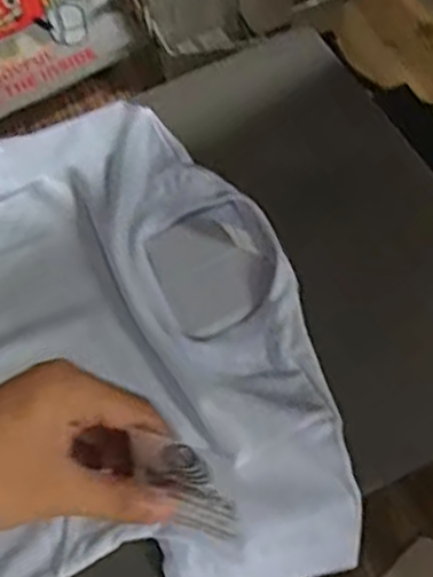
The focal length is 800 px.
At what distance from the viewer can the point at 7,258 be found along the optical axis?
0.627 meters

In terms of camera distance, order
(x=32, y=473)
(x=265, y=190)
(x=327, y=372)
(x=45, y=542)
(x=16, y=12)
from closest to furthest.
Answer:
(x=32, y=473)
(x=45, y=542)
(x=327, y=372)
(x=265, y=190)
(x=16, y=12)

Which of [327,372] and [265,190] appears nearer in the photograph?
[327,372]

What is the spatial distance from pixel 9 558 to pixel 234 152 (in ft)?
1.172

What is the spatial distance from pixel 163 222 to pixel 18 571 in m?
0.276

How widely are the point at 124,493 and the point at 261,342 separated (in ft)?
0.765

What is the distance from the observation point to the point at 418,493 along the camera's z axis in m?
0.653

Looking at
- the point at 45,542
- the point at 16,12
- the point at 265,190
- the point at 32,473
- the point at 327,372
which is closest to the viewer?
the point at 32,473

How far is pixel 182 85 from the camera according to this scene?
0.713 metres

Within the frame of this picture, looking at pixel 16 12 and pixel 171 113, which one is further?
pixel 16 12

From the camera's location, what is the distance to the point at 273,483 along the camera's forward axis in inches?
20.88

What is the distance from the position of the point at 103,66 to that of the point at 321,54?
280 millimetres

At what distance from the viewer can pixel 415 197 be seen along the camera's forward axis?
0.624 meters

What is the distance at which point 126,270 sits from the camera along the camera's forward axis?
0.612m

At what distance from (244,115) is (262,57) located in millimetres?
63

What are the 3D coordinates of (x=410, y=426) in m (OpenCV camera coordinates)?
(0.133, 0.095, 0.571)

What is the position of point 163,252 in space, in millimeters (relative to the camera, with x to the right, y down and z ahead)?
(-41, -28, 620)

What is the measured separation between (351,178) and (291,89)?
0.324ft

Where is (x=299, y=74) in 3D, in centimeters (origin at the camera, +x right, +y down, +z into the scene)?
(6.9, -17.8, 67.9)

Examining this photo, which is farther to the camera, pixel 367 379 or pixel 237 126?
pixel 237 126

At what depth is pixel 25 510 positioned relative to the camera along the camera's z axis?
345 mm

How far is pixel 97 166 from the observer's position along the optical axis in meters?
0.661

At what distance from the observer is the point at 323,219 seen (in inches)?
24.77
